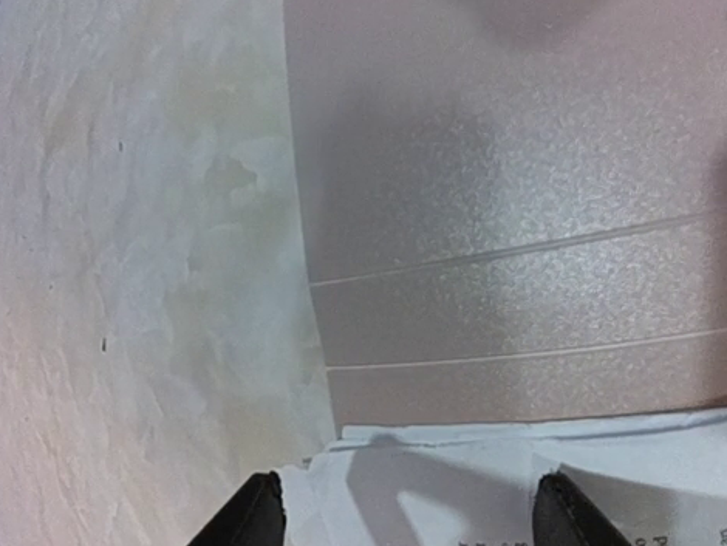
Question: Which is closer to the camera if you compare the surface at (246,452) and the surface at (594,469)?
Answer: The surface at (594,469).

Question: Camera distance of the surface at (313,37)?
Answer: 12.9 centimeters.

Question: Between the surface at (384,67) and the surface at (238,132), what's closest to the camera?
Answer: The surface at (384,67).

